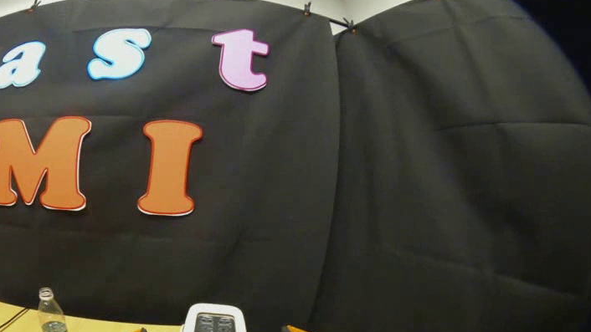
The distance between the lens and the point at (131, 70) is 58.4 centimeters.
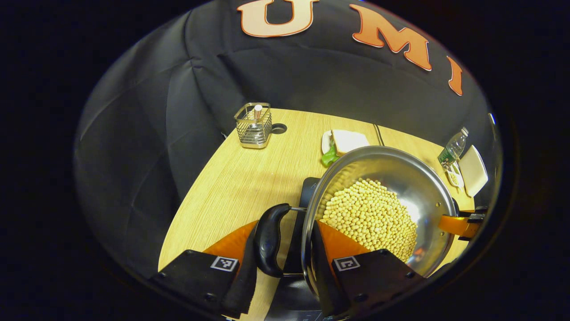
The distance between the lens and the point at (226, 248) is 8.8 centimeters.
